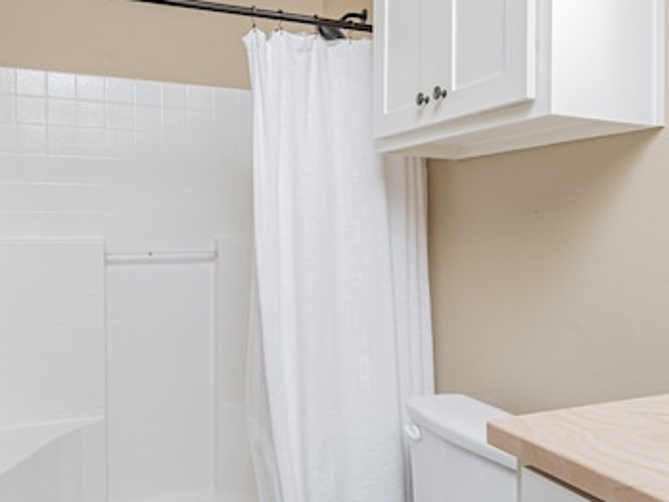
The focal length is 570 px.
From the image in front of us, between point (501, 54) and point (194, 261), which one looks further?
point (194, 261)

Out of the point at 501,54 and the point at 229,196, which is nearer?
the point at 501,54

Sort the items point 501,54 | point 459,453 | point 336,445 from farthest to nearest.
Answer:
1. point 336,445
2. point 459,453
3. point 501,54

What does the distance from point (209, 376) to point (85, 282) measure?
0.67m

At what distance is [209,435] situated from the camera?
8.06 ft

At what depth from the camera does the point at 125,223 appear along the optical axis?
7.53ft

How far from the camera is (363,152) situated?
1.68 meters

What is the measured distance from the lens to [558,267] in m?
1.42

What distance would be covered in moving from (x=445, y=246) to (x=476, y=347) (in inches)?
12.7

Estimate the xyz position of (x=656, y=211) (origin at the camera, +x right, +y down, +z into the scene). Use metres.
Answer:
(0.64, -0.08, 1.20)

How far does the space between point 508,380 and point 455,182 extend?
0.59m

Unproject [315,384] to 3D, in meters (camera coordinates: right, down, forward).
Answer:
(-0.06, 0.38, 1.63)

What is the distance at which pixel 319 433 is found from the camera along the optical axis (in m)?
1.63

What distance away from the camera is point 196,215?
243 centimetres

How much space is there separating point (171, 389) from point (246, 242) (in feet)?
2.31

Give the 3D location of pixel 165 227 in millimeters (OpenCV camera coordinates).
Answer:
(-725, -104, 2366)

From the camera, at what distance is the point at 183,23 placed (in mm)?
2432

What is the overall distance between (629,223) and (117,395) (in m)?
1.95

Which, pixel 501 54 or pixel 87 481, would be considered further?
pixel 87 481

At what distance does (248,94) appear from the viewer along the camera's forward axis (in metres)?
2.49

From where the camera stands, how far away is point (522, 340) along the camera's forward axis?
154cm

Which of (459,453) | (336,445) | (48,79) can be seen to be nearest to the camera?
(459,453)

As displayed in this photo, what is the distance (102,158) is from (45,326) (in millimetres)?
706
